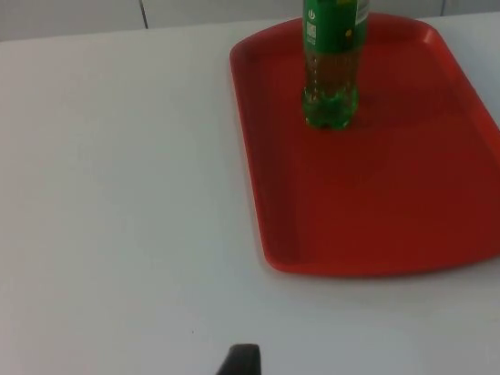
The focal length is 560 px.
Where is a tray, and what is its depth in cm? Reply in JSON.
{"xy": [419, 188], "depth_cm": 53.2}
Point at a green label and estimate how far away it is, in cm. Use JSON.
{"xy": [333, 23], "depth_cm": 48.8}
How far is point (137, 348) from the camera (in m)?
0.433
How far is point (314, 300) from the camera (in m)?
0.457
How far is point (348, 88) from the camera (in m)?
0.556
